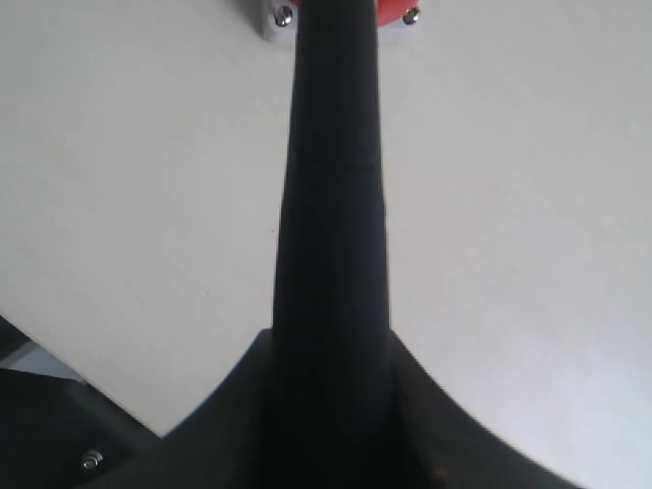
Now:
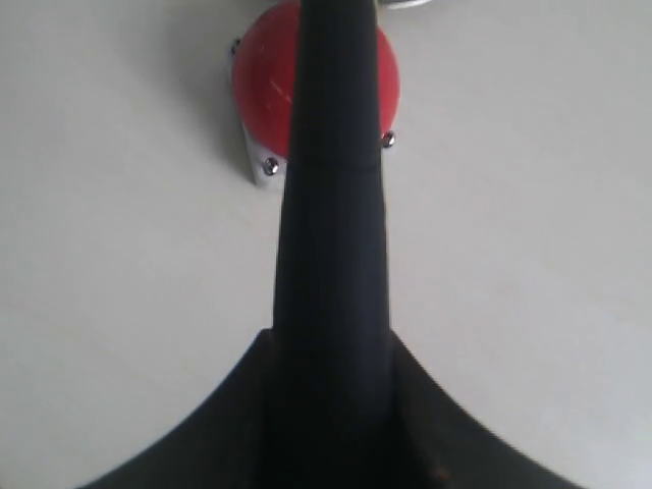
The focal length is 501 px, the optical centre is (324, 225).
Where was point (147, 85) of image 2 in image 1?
out of view
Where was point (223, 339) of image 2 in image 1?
[203, 187]
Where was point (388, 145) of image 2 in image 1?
[413, 21]
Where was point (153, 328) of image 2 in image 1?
[131, 162]
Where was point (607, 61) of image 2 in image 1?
out of view
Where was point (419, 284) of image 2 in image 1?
[406, 173]
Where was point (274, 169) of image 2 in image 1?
[287, 20]
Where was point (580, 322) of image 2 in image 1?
[546, 237]
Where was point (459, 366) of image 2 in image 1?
[426, 256]
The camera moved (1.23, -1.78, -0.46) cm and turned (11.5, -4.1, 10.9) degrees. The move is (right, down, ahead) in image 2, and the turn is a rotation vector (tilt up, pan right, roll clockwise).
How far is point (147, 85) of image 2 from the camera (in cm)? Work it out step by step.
In image 1: out of view, so can't triangulate
Depth by eye ≈ 30.2 cm
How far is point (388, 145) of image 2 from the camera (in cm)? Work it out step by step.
In image 1: (413, 21)
Lens distortion: small
With the camera's turn undone = (413, 21) rotated by (-11.5, 4.1, -10.9) degrees = (415, 113)
Shift in y = 113 − 145 = -32 px
Pixels from centre = 113 − 225 = -112 px
Depth = (focal length × move down − pixels from centre × move ahead) / shift = (501 × (-1.78) − (-112) × (-0.46)) / (-32) = (-891.78 − 51.52) / (-32) = -943.3 / (-32) = 29.5 cm
